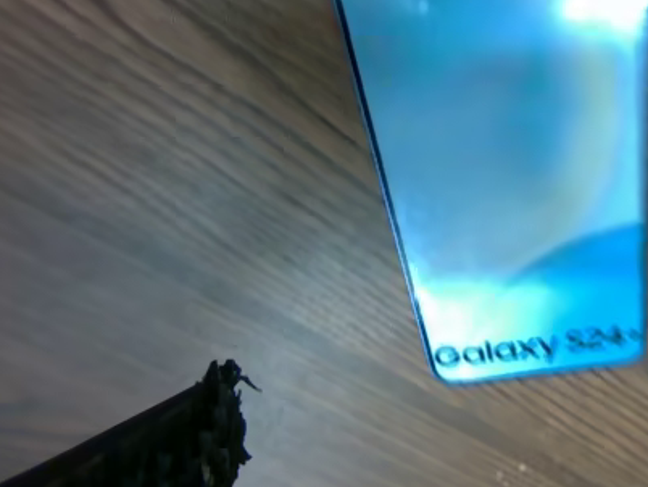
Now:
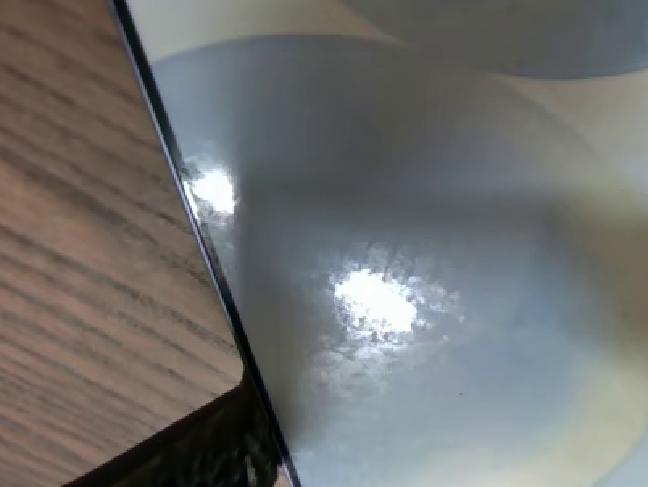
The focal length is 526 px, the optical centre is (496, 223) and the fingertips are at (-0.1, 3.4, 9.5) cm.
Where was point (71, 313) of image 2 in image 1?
[222, 126]
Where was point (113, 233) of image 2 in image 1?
[254, 73]
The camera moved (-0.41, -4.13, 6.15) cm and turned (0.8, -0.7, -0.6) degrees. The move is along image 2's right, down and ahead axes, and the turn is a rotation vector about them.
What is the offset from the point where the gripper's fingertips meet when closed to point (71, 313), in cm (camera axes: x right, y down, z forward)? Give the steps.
Same point in image 1: (222, 126)
Lens distortion: small
Corrected for the turn = (222, 126) rotated by (-0.8, 0.7, 0.6) degrees = (232, 131)
Parallax in y = 131 - 313 = -182 px
Pixels from centre = 131 - 223 = -92 px
Depth = (focal length · move down - pixels from centre · move ahead) / parallax = (526 · (-4.13) - (-92) · 6.15) / (-182) = (-2172.38 - (-565.8)) / (-182) = -1606.58 / (-182) = 8.8 cm
Right of the camera = (x - centre x) · depth / focal length = (71 - 496) · 8.8 / 526 = -7.1 cm
Down from the camera = (y - centre y) · depth / focal length = (313 - 223) · 8.8 / 526 = 1.5 cm
From the fingertips = (right, down, depth) - fingertips = (-7.1, 1.5, 8.8) - (-0.1, 3.4, 9.5) = (-7.0, -1.9, -0.7) cm
Between the fingers? no
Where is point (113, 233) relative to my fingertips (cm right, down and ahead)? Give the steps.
Same point in image 1: (254, 73)
Lens distortion: small
Corrected for the turn = (254, 73) rotated by (-0.8, 0.7, 0.6) degrees = (264, 79)
Parallax in y = 79 - 233 = -154 px
Pixels from centre = 79 - 223 = -144 px
Depth = (focal length · move down - pixels from centre · move ahead) / parallax = (526 · (-4.13) - (-144) · 6.15) / (-154) = (-2172.38 - (-885.6)) / (-154) = -1286.78 / (-154) = 8.4 cm
Right of the camera = (x - centre x) · depth / focal length = (113 - 496) · 8.4 / 526 = -6.1 cm
Down from the camera = (y - centre y) · depth / focal length = (233 - 223) · 8.4 / 526 = 0.2 cm
From the fingertips = (right, down, depth) - fingertips = (-6.1, 0.2, 8.4) - (-0.1, 3.4, 9.5) = (-6.0, -3.2, -1.1) cm
Between the fingers? no
